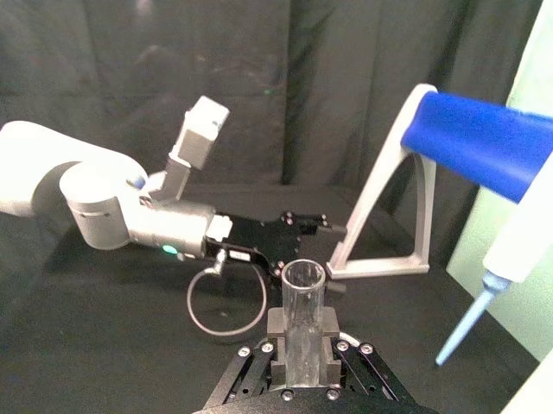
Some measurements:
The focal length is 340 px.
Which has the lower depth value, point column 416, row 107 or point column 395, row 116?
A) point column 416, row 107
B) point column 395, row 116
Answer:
A
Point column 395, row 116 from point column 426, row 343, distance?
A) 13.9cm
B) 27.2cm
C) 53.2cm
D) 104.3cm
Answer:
C
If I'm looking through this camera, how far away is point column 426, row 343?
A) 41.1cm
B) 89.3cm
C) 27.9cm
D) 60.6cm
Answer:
A
